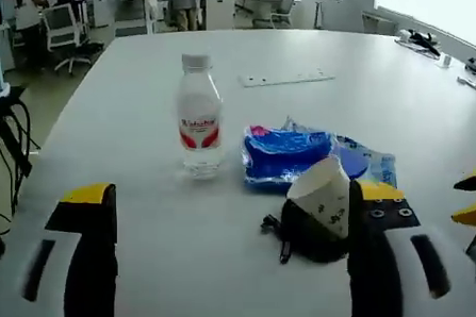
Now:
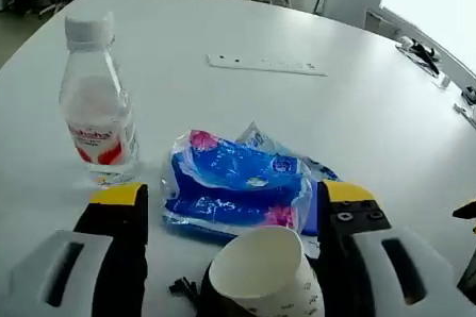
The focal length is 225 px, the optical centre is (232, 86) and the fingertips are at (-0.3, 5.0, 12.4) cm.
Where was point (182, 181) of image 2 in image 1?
[254, 154]
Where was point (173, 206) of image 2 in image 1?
[250, 172]
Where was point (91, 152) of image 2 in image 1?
[197, 138]
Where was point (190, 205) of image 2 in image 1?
[261, 169]
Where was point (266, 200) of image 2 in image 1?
[310, 159]
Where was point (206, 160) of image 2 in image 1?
[265, 140]
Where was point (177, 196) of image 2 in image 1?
[252, 165]
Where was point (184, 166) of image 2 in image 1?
[254, 143]
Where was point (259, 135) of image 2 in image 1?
[295, 124]
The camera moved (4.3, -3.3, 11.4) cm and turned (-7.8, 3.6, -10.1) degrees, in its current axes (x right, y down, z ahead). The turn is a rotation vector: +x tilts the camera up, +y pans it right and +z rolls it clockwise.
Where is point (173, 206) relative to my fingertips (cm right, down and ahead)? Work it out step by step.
Same point in image 1: (250, 172)
Lens distortion: too large to triangulate
Depth ≈ 17.7 cm
Right of the camera ≈ -5.4 cm
Down from the camera ≈ 10.9 cm
From the fingertips = (right, down, depth) − fingertips = (-5.4, 10.9, 17.7) − (-0.3, 5.0, 12.4) = (-5.1, 5.9, 5.3) cm
If I closed now, would that point be between the fingertips? no
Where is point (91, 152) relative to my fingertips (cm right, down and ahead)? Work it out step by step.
Same point in image 1: (197, 138)
Lens distortion: too large to triangulate
Depth ≈ 13.7 cm
Right of the camera ≈ -10.5 cm
Down from the camera ≈ 4.9 cm
From the fingertips = (right, down, depth) − fingertips = (-10.5, 4.9, 13.7) − (-0.3, 5.0, 12.4) = (-10.2, -0.1, 1.3) cm
If I closed now, would that point be between the fingertips? no
